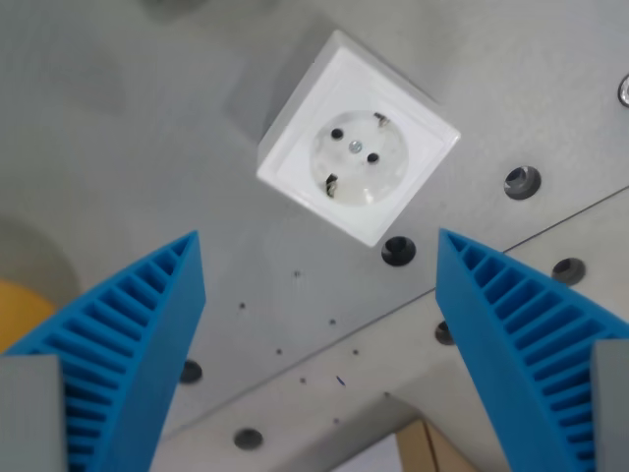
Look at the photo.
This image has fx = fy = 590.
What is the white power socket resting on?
A grey surface with holes
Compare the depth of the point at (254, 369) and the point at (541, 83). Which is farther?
Looks like the point at (254, 369).
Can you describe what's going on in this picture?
A gripper with two blue ribbed fingers is held above a grey surface dotted with holes. A white power socket sits between and beyond the fingers. Part of something yellow-orange shows at the left edge, and brown and white items are partly visible at the bottom.
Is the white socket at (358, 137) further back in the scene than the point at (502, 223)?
No.
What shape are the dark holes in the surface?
The dark holes are round.
